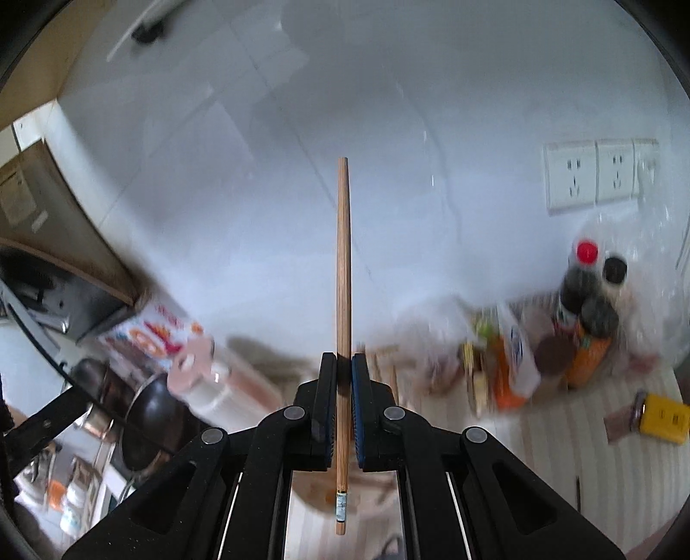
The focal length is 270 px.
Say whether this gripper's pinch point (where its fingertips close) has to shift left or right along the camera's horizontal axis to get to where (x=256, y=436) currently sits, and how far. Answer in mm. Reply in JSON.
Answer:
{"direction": "left", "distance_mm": 27}

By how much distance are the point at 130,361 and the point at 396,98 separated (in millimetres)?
1198

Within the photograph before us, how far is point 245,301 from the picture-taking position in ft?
1.51

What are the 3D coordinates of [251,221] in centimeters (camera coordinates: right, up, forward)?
(-13.2, 9.9, 34.4)

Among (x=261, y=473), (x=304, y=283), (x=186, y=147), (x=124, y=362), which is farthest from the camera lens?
(x=124, y=362)

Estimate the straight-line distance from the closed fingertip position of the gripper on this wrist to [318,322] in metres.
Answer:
0.35

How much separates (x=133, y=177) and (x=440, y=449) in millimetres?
488

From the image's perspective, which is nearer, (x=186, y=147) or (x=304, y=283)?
(x=186, y=147)

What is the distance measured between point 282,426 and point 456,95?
1.031ft

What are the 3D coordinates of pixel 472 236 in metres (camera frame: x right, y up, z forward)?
(0.169, 0.075, 0.324)

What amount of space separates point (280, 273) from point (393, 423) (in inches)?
14.22

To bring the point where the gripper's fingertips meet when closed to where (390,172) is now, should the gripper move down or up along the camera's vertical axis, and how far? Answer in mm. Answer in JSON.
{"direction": "up", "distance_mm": 174}

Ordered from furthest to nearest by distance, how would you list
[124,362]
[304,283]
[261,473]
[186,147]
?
[124,362] > [304,283] > [186,147] > [261,473]

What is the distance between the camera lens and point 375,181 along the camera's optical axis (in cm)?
29.2

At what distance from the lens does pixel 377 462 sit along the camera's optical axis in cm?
6.5

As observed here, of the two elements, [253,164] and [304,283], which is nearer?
[253,164]

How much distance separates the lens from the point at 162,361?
0.73 m

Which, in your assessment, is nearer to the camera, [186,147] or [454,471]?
[454,471]

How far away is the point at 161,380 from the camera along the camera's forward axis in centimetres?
59.0

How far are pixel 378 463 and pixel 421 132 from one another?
0.29 meters

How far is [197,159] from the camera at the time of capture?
0.28 metres

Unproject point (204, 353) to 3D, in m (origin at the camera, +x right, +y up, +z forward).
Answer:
(-0.251, -0.109, 0.415)

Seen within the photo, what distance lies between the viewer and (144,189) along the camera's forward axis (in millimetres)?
308

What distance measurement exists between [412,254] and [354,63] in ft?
0.84

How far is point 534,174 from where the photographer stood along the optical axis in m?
0.25

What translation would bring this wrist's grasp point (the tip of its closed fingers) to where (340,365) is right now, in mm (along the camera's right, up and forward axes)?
(-4, 4, -16)

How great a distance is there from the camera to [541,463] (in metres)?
0.26
